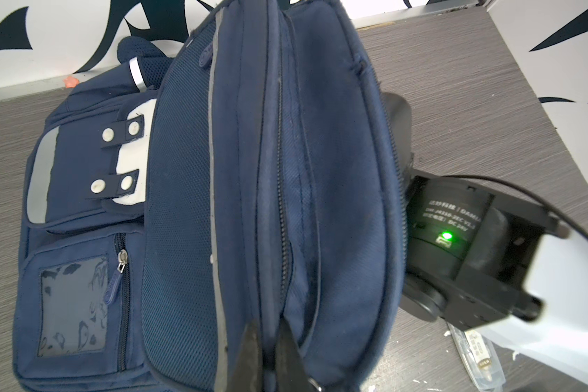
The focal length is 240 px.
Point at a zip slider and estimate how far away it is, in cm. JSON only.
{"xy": [122, 257], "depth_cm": 25.2}
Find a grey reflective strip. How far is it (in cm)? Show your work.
Location: (38, 184)
Edges: (34, 223), (47, 132)
Apparent span = √((47 − 34)² + (223 − 132)²) = 92 px
True span ≈ 11.2 cm
Depth = focal length × true span / apparent span = 240 × 11.2 / 92 = 29.2 cm
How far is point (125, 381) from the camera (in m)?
0.227
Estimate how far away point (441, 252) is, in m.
0.135
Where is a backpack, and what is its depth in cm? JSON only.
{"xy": [251, 155], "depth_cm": 9.2}
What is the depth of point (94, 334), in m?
0.244
